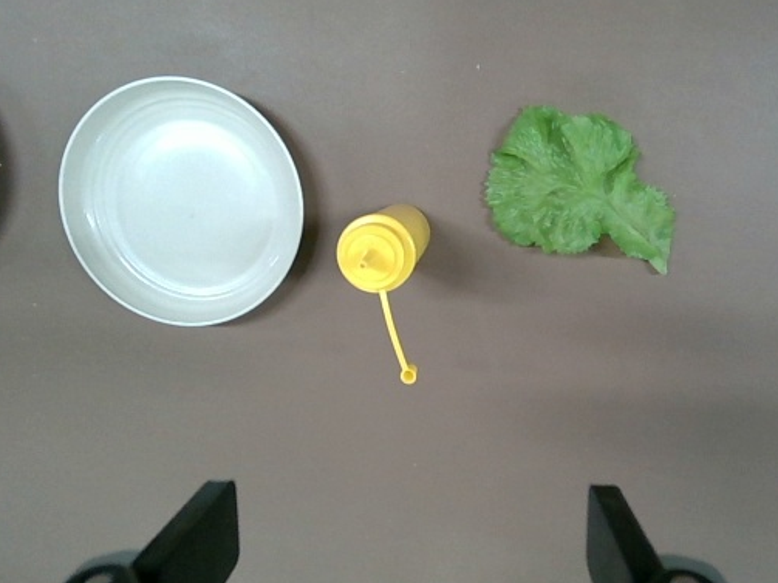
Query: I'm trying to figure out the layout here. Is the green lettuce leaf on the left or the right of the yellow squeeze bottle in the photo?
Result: Right.
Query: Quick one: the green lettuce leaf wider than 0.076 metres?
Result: Yes.
